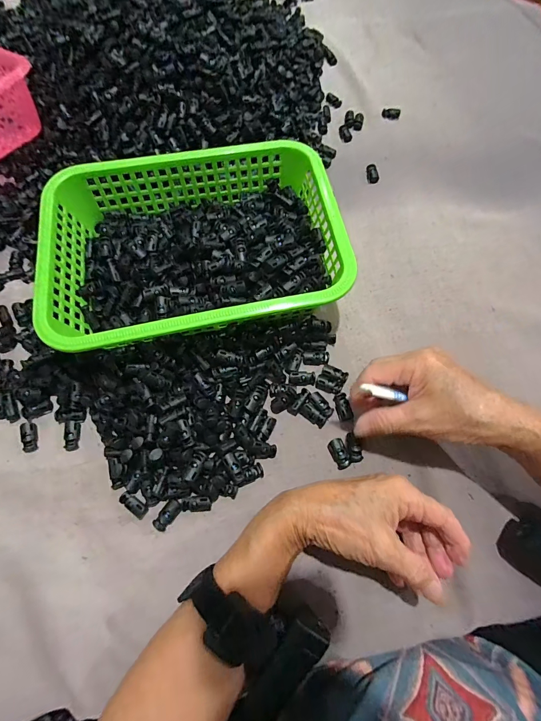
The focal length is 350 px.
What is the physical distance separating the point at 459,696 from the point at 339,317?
0.334m

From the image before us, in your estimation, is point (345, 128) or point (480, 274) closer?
point (480, 274)

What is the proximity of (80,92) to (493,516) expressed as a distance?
68.1 centimetres

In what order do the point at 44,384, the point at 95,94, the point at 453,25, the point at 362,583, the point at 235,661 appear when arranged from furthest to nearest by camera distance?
1. the point at 453,25
2. the point at 95,94
3. the point at 44,384
4. the point at 362,583
5. the point at 235,661

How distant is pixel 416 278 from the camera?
0.417 metres

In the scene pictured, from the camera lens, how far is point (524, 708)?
10.19 inches

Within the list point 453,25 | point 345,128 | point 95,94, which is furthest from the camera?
point 453,25

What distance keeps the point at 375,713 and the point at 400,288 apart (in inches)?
15.19

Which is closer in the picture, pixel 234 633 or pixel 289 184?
pixel 234 633

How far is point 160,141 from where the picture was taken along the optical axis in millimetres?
436

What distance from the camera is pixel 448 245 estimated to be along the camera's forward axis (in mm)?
434

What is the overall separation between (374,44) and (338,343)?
61.0cm

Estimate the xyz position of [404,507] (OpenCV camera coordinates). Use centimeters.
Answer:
(9.8, 10.8, 25.5)

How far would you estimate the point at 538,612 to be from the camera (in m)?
0.284

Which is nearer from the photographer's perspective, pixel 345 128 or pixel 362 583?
pixel 362 583

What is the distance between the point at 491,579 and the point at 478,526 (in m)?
0.039

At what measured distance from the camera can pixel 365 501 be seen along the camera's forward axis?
0.823 ft

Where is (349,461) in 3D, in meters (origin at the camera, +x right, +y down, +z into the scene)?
(0.074, 0.095, 0.328)

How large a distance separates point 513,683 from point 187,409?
35.0 centimetres

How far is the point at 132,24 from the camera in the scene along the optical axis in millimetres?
438

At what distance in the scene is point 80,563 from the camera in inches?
11.82

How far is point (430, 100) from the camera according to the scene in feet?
1.852

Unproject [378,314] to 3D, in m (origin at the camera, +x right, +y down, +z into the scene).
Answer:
(0.123, -0.052, 0.396)
